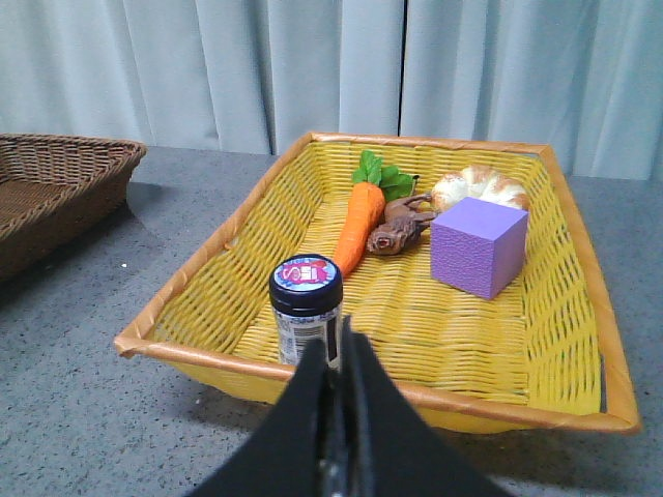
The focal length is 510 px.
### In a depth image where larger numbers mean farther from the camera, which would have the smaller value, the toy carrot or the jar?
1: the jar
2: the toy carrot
1

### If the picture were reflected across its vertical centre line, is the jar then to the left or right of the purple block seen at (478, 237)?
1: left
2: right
2

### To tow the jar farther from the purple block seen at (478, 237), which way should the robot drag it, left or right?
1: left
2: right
1

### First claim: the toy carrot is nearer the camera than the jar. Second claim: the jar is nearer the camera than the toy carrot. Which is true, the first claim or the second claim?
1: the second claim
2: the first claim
1

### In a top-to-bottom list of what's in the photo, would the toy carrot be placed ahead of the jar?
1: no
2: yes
2

